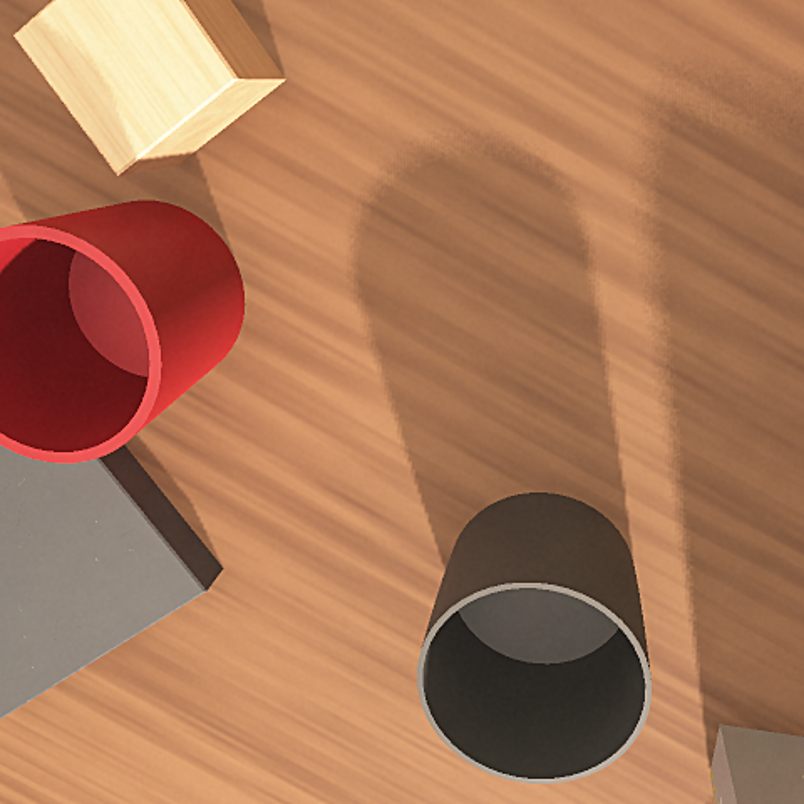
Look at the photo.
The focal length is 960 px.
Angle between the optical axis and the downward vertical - 21°
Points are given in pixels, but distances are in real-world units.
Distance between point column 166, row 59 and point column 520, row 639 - 0.15 metres
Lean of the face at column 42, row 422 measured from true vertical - 1°
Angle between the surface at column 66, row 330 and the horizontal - 89°
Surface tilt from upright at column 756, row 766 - 0°
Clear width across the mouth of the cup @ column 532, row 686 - 0.04 metres
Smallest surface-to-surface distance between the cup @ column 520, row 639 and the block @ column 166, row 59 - 0.10 metres
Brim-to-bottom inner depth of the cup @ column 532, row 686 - 0.04 metres
